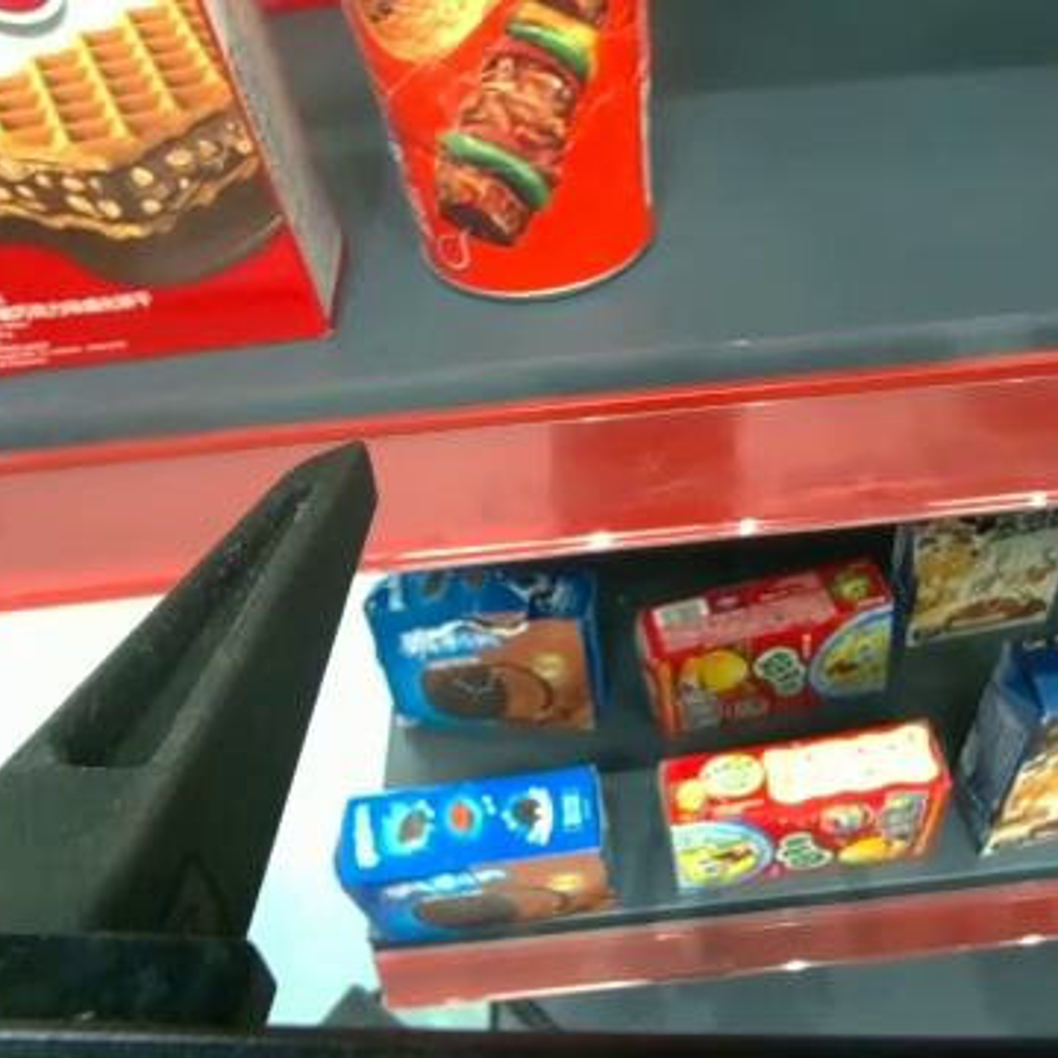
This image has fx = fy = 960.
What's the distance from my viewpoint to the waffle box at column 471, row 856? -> Roughly 0.502 m
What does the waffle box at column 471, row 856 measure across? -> Roughly 0.135 m
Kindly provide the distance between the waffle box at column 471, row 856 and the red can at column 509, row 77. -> Roughly 0.398 m
